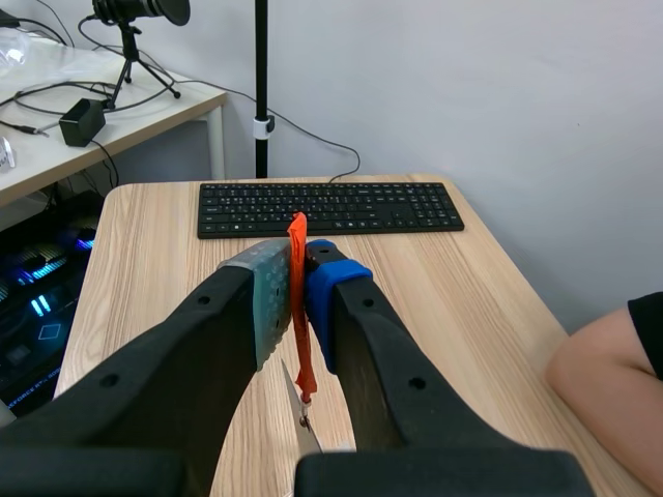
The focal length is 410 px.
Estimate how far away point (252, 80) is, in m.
0.86
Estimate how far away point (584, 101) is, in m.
0.60
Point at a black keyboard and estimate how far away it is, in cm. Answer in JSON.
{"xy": [240, 209], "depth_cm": 61.0}
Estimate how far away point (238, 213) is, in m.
0.60
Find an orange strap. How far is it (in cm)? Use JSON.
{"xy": [295, 295], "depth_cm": 12.4}
